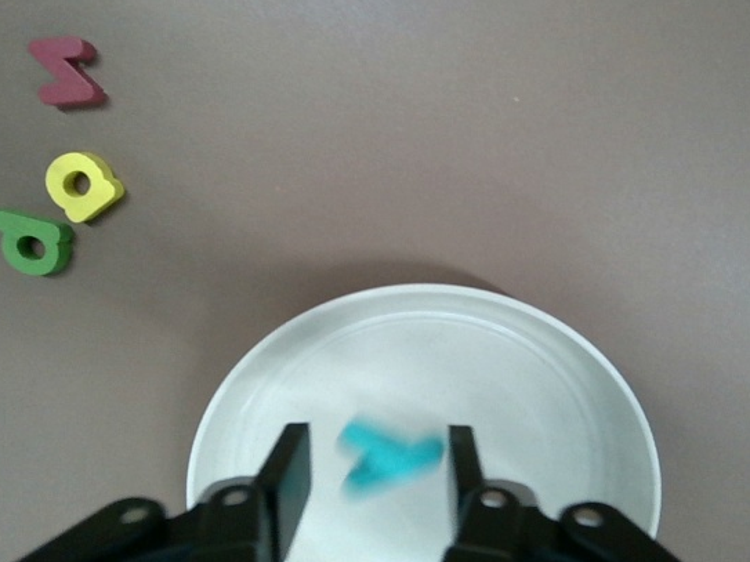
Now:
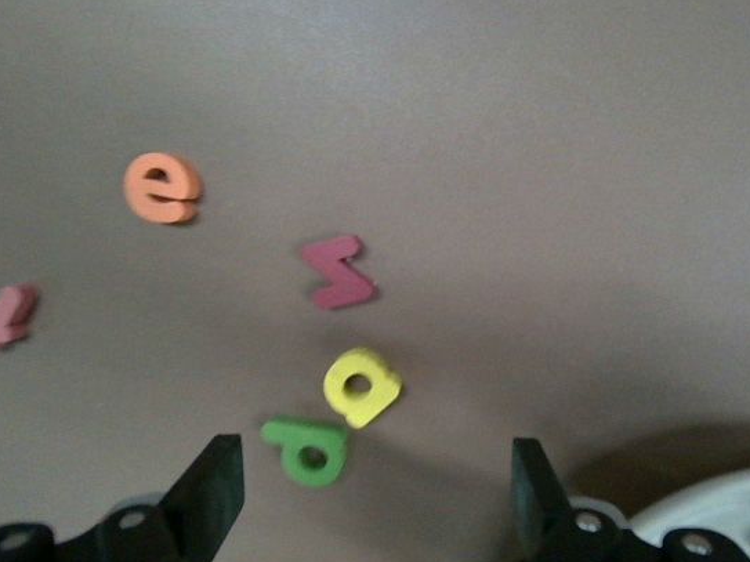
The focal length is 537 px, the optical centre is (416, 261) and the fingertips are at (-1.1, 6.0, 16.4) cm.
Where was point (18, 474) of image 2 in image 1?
out of view
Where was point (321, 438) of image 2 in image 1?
[39, 229]
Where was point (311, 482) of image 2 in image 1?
[29, 271]
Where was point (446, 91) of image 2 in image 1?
out of view
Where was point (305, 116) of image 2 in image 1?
out of view
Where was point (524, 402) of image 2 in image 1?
[234, 218]
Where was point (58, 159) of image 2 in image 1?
out of view
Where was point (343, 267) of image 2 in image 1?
[69, 67]
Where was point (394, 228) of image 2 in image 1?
[124, 41]
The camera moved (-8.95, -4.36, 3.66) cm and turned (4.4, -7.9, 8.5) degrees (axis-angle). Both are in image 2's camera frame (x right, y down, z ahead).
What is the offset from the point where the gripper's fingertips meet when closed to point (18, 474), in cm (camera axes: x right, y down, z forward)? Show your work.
In image 1: out of view, so can't triangulate
Depth ≈ 23.0 cm
Right of the camera ≈ -17.3 cm
Down from the camera ≈ 9.2 cm
From the fingertips = (right, down, depth) − fingertips = (-17.3, 9.2, 23.0) − (-1.1, 6.0, 16.4) = (-16.2, 3.2, 6.6) cm
Between the fingers? no
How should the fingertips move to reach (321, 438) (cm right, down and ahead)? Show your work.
In image 1: (39, 229)
Lens distortion: small
With the camera's turn undone = (39, 229) rotated by (-4.4, 7.9, -8.5) degrees = (142, 318)
Parallax in x = 142 − 321 = -179 px
Pixels from centre = 142 − 416 = -274 px
Depth = (focal length × move right − pixels from centre × move ahead) ÷ parallax = (537 × (-8.95) − (-274) × 3.66) ÷ (-179) = (-4806.15 − (-1002.84)) ÷ (-179) = -3803.31 ÷ (-179) = 21.2 cm
Right of the camera = (x − centre x) × depth ÷ focal length = (321 − 416) × 21.2 ÷ 537 = -3.8 cm
Down from the camera = (y − centre y) × depth ÷ focal length = (438 − 261) × 21.2 ÷ 537 = 7.0 cm
From the fingertips = (right, down, depth) − fingertips = (-3.8, 7.0, 21.2) − (-1.1, 6.0, 16.4) = (-2.7, 1.0, 4.8) cm
Between the fingers? no
